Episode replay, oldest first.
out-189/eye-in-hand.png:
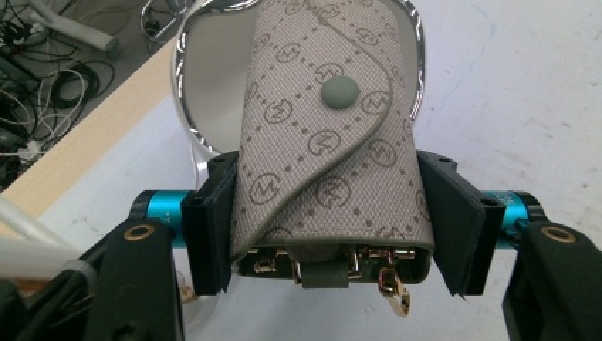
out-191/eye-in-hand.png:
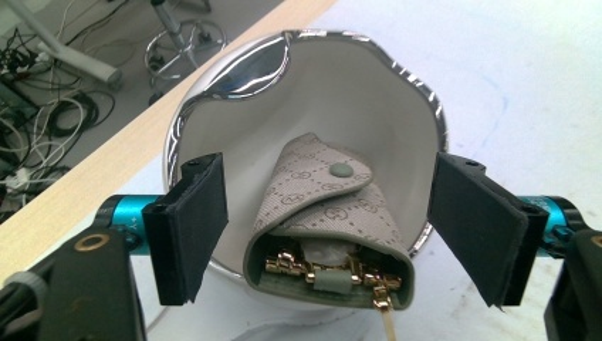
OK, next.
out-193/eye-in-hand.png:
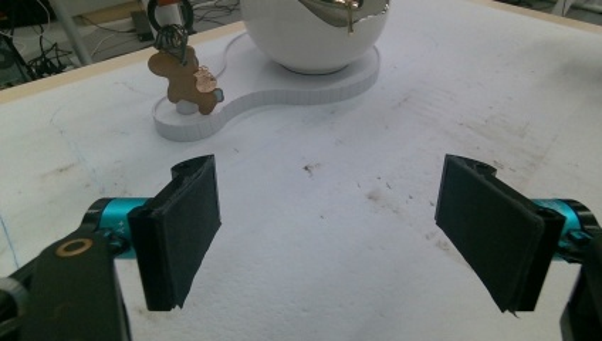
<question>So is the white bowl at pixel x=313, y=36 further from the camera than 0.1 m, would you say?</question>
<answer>Yes</answer>
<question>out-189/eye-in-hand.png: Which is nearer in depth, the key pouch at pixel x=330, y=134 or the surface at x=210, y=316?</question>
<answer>key pouch at pixel x=330, y=134</answer>
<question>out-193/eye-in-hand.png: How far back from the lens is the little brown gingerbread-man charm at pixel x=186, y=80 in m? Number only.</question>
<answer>0.225</answer>
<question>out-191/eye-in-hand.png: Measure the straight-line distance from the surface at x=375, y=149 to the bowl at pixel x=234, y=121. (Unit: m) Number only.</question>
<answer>0.078</answer>
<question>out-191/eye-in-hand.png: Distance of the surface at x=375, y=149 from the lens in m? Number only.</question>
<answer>0.173</answer>
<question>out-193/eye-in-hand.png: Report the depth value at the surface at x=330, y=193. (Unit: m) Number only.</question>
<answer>0.208</answer>
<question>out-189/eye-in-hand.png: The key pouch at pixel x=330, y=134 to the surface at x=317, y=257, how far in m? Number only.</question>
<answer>0.030</answer>
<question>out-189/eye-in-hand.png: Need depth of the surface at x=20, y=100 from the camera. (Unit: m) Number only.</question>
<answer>1.156</answer>
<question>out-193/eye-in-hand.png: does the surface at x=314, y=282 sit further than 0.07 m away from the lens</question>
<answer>Yes</answer>
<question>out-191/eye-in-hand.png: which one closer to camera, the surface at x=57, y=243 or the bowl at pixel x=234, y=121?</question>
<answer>bowl at pixel x=234, y=121</answer>
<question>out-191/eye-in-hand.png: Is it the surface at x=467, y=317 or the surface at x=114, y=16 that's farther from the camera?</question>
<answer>surface at x=114, y=16</answer>
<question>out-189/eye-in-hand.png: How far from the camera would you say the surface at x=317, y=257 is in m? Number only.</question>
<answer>0.073</answer>
